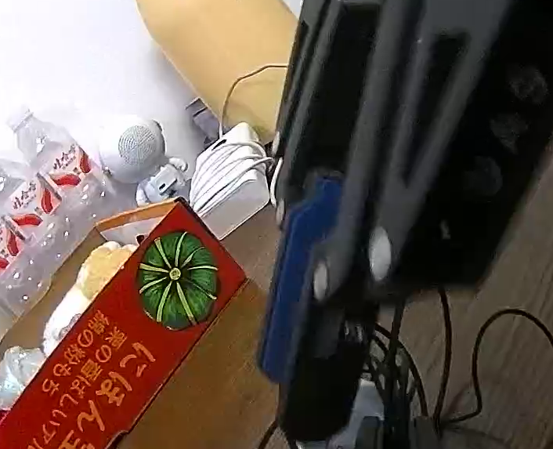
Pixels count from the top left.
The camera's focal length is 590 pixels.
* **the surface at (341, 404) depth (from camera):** 130 mm
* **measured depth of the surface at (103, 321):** 336 mm
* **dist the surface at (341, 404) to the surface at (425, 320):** 113 mm
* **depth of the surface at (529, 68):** 71 mm
